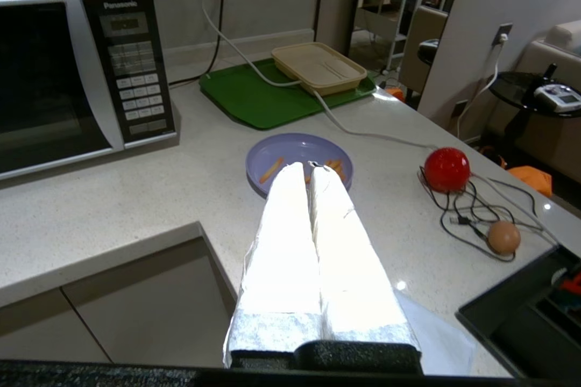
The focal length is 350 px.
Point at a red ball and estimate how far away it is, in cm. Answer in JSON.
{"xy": [446, 169], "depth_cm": 62.0}
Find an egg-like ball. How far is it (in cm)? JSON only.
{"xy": [504, 236], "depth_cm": 54.0}
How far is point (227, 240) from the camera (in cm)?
56.8
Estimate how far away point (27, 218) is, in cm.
56.8
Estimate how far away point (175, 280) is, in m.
0.61
